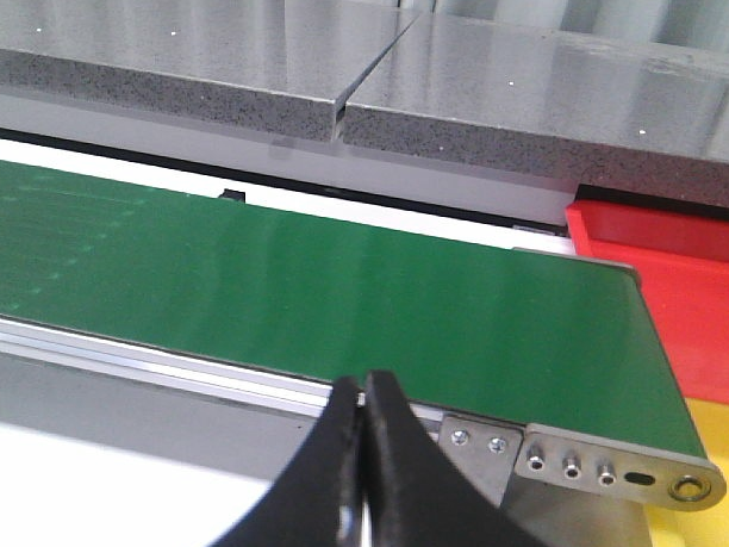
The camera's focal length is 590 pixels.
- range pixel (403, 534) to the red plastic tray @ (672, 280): 50.0 centimetres
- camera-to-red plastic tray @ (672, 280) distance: 49.8 centimetres
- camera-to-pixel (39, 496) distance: 27.6 centimetres
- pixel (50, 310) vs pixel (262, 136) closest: Pixel (50, 310)
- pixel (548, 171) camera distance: 50.7 centimetres
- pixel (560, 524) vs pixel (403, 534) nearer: Pixel (403, 534)
